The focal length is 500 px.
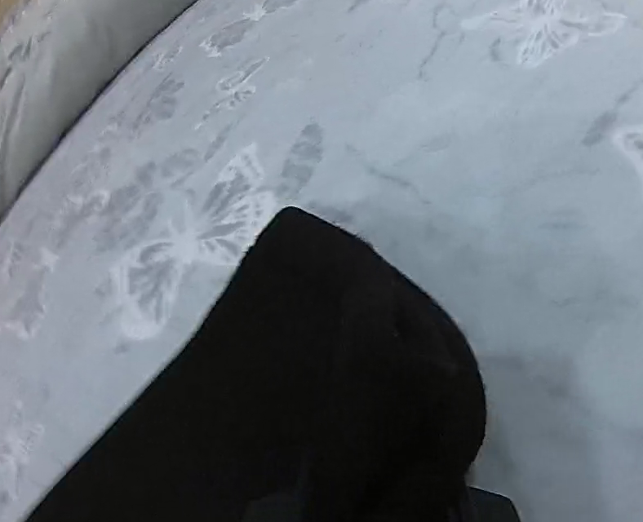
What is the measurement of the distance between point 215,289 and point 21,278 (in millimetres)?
325

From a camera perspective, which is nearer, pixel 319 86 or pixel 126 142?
pixel 319 86

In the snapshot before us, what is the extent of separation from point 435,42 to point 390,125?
0.061 m

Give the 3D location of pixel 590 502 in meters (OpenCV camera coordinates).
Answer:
(0.058, 0.051, 0.089)

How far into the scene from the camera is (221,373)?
17.2 cm

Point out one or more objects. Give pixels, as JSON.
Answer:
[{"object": "black pants", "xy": [249, 460]}]

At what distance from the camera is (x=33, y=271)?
0.408 meters

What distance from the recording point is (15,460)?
0.252 m

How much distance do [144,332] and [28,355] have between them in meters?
0.157

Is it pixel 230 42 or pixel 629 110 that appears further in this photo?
pixel 230 42

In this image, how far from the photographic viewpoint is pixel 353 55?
265 millimetres

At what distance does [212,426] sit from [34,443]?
0.528ft

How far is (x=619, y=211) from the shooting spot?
12.5cm

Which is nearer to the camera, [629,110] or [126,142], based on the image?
[629,110]

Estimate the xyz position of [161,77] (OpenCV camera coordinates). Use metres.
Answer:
(-0.175, -0.201, 0.506)

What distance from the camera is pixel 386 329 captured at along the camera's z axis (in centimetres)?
12.3

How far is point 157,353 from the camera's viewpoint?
0.211 m

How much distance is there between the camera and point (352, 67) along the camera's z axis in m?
0.257
